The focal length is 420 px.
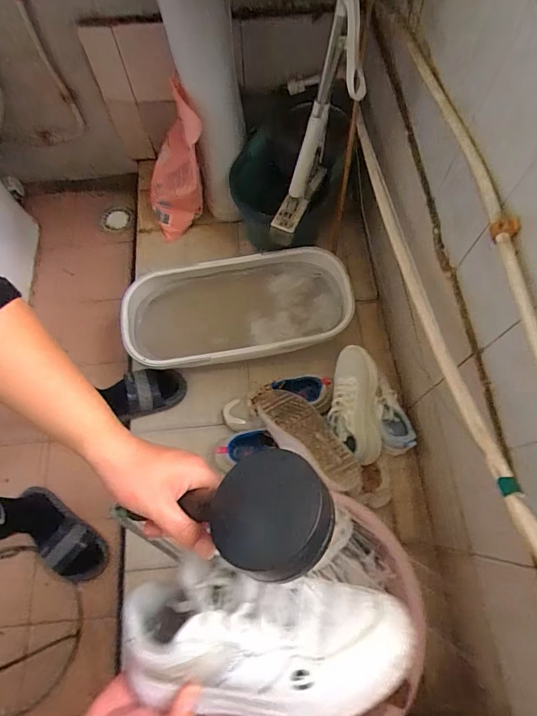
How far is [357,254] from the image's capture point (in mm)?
1069

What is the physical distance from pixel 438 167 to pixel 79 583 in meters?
1.140

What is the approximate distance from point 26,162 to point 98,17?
0.490m

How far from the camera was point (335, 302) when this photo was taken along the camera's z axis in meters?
1.019

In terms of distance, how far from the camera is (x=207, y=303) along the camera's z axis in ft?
3.355

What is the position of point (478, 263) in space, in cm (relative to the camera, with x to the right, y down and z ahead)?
(32.9, -14.8, 64.3)

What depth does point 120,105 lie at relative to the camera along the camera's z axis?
3.626ft

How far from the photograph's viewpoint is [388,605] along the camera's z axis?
1.195ft

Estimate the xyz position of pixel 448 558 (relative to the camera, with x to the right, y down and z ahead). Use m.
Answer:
(0.347, 0.387, 0.810)

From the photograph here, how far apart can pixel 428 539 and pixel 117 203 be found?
4.102 feet

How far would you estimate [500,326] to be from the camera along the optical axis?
1.970ft

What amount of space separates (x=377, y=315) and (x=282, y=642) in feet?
2.790

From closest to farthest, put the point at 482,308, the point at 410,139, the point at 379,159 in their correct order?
the point at 482,308
the point at 410,139
the point at 379,159

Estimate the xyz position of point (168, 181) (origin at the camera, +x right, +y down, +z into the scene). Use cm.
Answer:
(-25.0, -44.4, 103.9)

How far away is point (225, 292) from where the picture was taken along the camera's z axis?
1.027m

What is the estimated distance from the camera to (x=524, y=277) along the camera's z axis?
510 mm

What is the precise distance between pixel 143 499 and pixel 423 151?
2.500 feet

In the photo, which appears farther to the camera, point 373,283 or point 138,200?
point 138,200

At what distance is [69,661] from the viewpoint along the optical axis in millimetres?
883

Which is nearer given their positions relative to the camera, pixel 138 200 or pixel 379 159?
pixel 379 159

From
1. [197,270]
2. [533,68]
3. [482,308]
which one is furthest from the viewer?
[197,270]

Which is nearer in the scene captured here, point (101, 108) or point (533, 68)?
point (533, 68)

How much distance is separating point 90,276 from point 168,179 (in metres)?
0.391
